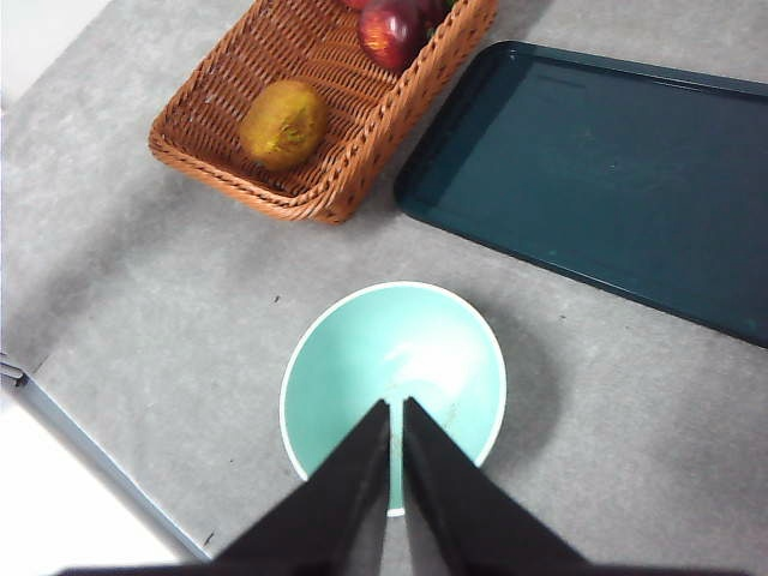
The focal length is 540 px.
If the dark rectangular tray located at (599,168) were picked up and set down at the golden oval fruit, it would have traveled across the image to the left.
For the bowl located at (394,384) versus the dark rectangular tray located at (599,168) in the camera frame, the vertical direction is down.
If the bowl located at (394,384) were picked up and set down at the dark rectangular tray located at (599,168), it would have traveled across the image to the right.
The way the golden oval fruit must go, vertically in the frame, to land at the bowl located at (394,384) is down.
